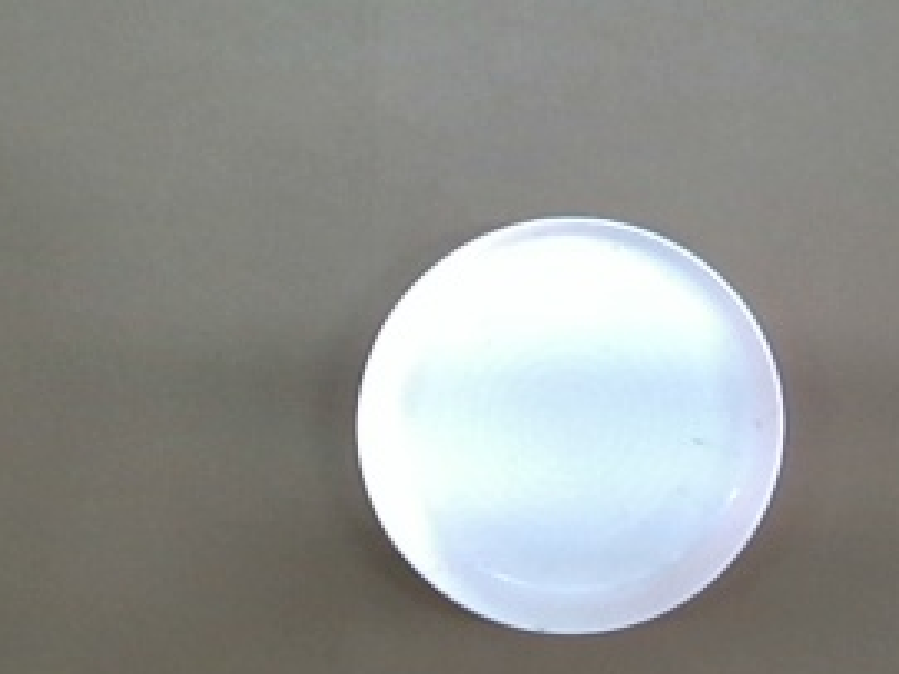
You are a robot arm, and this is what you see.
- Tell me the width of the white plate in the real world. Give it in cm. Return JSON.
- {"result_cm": 18.5}
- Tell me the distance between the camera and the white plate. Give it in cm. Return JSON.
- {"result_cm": 57.0}
